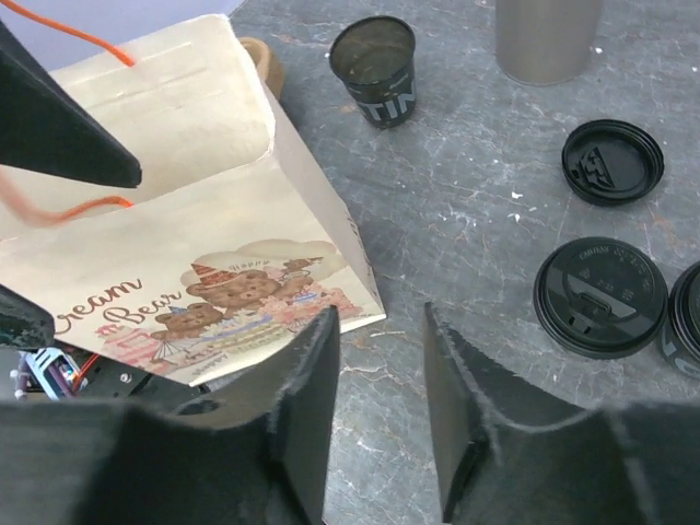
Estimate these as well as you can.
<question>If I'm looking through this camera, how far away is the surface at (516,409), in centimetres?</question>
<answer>6.9 centimetres</answer>
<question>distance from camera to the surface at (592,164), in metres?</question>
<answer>0.440 metres</answer>
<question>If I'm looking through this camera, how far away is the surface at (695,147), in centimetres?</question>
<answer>43.5 centimetres</answer>
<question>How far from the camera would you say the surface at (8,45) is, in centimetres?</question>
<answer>18.6 centimetres</answer>
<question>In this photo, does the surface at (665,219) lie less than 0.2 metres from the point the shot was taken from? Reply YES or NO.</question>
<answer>NO</answer>
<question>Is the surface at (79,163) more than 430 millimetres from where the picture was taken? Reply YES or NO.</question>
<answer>NO</answer>
